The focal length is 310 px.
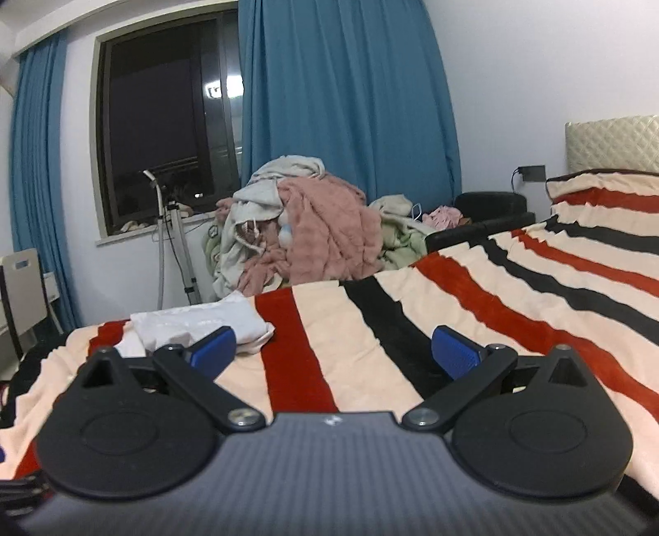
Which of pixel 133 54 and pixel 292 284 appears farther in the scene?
pixel 133 54

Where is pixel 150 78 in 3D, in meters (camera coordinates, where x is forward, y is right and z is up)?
(1.531, -1.244, 1.199)

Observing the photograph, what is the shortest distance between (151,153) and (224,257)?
1012mm

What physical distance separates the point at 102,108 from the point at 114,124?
18.1 centimetres

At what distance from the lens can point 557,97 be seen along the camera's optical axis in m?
1.04

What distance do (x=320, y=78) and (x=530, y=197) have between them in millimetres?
1429

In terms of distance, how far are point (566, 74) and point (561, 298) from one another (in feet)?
3.96

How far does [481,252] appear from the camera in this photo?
29.78 inches

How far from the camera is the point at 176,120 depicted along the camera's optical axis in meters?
1.66

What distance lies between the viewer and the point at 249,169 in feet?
5.44

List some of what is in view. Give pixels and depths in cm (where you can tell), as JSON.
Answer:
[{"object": "headboard", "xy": [614, 144]}, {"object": "garment", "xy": [198, 324], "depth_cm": 52.5}]

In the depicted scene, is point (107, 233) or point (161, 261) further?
point (107, 233)

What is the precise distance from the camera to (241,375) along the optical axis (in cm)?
43.2

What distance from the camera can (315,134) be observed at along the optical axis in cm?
173.4

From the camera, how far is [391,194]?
1916 millimetres

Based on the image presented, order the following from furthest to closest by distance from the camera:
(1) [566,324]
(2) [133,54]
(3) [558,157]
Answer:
(2) [133,54] > (3) [558,157] > (1) [566,324]

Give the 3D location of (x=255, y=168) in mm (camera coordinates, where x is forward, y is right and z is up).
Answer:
(1659, -449, 499)

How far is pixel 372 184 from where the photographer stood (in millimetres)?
1844
